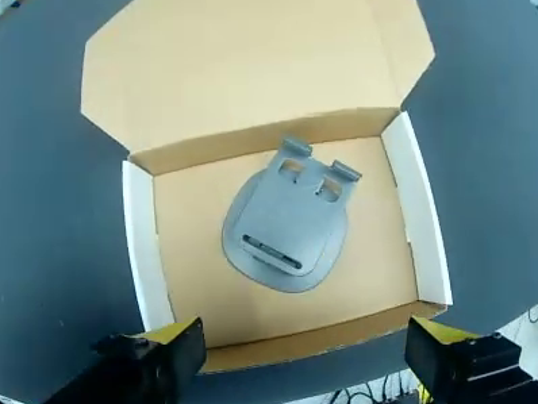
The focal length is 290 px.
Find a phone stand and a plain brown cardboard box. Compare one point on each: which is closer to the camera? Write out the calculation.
Phone stand: pixel (284, 229), depth ≈ 19.5 cm
Plain brown cardboard box: pixel (253, 38), depth ≈ 17.3 cm
Depths: 17.3 < 19.5
Answer: plain brown cardboard box
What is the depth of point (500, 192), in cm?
23.5
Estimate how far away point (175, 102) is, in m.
0.17
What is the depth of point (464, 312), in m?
0.22
